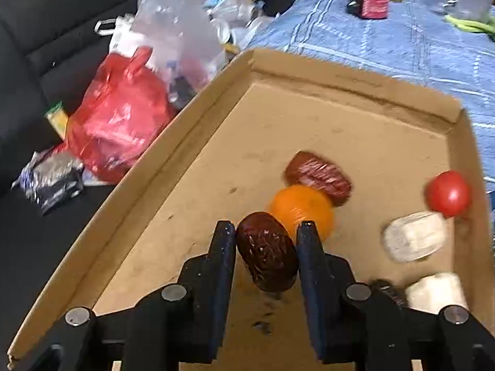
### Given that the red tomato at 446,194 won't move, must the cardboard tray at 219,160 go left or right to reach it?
right

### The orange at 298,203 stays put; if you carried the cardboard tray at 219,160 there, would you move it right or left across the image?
right

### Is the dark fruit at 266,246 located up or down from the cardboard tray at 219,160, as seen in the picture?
down

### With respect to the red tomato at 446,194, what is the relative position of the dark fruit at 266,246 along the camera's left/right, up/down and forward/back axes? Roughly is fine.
118 mm left, 4 mm down, 76 mm back

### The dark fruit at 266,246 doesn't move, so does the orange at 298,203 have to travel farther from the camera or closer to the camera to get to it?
closer

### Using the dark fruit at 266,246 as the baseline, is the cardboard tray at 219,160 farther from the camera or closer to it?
farther

